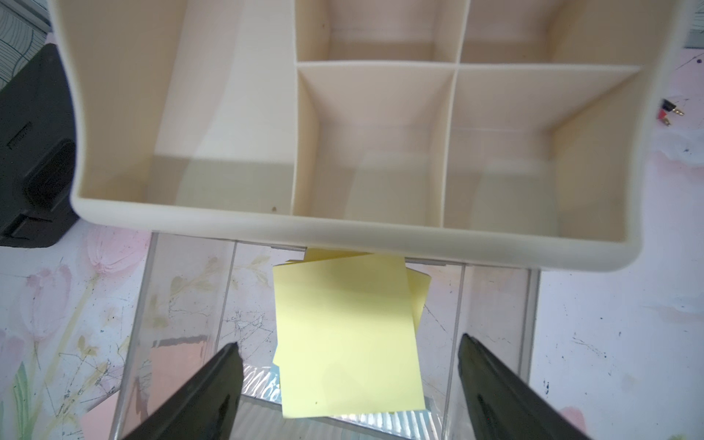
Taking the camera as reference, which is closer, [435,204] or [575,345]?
[435,204]

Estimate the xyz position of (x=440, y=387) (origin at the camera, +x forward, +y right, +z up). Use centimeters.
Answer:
(29.8, 11.1, -19.4)

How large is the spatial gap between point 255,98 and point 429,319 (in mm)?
299

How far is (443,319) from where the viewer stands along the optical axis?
0.310 m

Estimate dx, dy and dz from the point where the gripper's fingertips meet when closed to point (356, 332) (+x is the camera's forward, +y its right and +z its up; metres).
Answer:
(0.053, 0.004, -0.015)

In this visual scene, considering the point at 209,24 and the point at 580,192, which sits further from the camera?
the point at 209,24

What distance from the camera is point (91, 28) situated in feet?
0.311

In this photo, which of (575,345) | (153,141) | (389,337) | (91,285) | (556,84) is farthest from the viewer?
(91,285)

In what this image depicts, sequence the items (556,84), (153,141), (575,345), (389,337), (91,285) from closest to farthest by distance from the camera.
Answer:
(556,84)
(153,141)
(389,337)
(575,345)
(91,285)

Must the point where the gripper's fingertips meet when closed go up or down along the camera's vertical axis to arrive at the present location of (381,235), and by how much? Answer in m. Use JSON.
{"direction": "up", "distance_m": 0.044}

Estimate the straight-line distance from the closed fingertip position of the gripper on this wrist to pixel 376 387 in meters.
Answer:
0.061

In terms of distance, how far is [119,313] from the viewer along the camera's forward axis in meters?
0.356

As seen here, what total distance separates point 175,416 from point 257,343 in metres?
0.301

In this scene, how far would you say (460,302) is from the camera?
0.313 m

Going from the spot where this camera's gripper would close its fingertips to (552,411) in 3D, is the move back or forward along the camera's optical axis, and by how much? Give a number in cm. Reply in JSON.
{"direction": "back", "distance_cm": 3.4}

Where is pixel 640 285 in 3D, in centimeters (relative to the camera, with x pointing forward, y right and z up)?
(29.5, 35.0, -7.9)

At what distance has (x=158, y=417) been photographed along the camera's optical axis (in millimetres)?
61

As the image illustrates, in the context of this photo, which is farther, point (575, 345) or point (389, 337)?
point (575, 345)

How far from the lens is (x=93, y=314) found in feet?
1.179

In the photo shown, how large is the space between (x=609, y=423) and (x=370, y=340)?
343 millimetres

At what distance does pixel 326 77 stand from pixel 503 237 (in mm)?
78

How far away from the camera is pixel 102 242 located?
0.377 metres

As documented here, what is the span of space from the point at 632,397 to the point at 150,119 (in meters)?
0.504

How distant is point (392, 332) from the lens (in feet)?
0.472

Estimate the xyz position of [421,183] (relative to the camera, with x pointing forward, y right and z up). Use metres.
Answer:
(0.106, 0.031, 0.013)

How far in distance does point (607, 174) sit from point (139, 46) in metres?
0.192

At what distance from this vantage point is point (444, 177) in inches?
3.29
